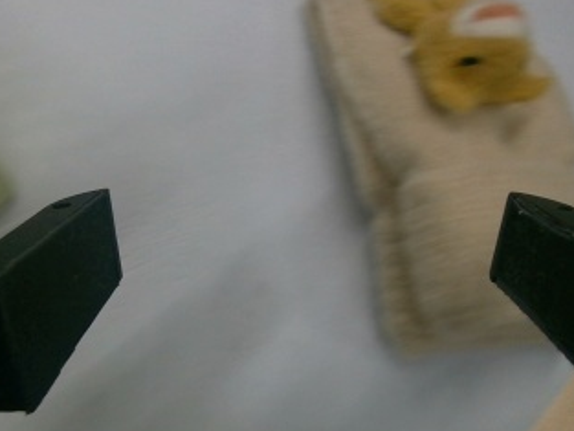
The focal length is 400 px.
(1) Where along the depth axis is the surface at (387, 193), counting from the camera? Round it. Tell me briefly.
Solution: The distance between the lens and the surface at (387, 193) is 16 cm.
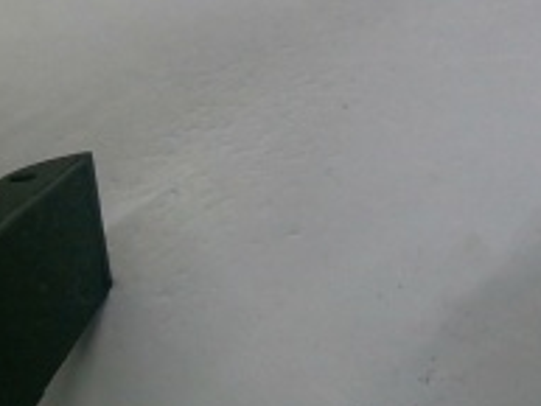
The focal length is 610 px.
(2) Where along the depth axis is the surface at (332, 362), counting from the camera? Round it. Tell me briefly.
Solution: The distance between the lens and the surface at (332, 362) is 10 cm.
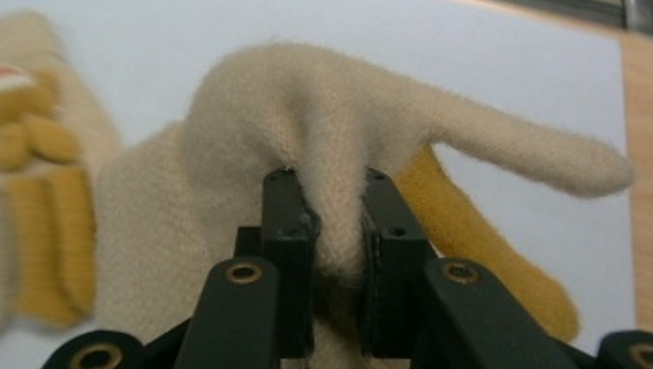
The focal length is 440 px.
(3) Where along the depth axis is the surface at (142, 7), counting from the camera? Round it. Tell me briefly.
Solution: The distance between the lens and the surface at (142, 7) is 30 cm.
